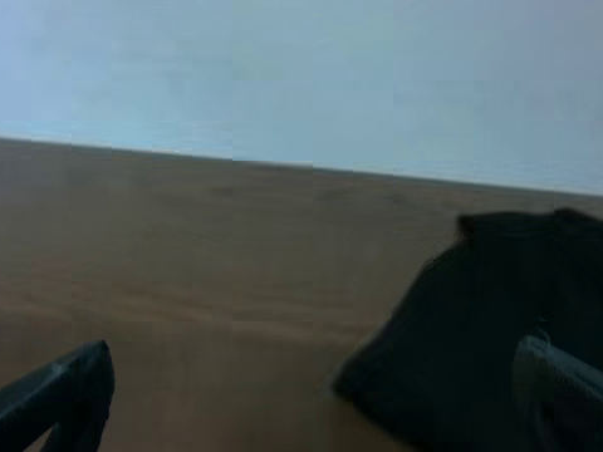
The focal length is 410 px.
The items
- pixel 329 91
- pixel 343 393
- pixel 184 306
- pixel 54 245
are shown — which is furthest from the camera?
pixel 329 91

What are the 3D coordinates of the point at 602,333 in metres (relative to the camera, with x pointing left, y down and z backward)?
(-0.248, 0.089, -0.329)

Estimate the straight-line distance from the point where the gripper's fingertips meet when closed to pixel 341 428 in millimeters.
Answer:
198

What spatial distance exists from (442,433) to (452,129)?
42.0cm

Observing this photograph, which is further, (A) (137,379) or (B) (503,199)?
(B) (503,199)

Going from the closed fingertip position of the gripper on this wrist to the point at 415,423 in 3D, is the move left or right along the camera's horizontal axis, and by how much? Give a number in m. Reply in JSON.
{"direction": "right", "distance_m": 0.072}

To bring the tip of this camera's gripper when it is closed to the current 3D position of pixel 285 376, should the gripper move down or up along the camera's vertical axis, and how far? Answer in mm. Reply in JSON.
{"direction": "down", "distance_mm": 75}

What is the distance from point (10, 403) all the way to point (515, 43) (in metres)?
0.592

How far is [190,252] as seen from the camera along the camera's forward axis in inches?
16.35

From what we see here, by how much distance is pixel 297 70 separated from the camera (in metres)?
0.539

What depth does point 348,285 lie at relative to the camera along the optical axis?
38.7 centimetres

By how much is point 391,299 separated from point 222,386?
0.558 feet

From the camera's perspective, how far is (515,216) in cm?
47.7

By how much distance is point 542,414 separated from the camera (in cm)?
8.4

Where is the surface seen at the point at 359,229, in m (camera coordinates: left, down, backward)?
(-0.068, 0.004, -0.475)

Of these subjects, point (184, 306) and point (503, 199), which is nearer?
point (184, 306)

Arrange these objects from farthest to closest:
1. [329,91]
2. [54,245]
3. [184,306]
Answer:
[329,91], [54,245], [184,306]

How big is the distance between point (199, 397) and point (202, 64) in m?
0.434

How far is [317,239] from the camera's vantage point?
17.76 inches

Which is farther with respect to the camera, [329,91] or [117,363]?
[329,91]

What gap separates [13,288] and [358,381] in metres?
0.302

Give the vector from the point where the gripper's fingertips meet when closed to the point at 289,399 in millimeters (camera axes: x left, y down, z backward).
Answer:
(10, 85, -186)

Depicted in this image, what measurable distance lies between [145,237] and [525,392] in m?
0.404

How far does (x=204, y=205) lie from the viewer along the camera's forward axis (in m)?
0.500

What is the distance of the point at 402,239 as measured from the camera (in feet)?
1.517

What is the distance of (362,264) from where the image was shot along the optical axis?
0.418m

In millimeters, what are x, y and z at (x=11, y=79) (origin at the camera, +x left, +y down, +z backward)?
(414, -210, -586)
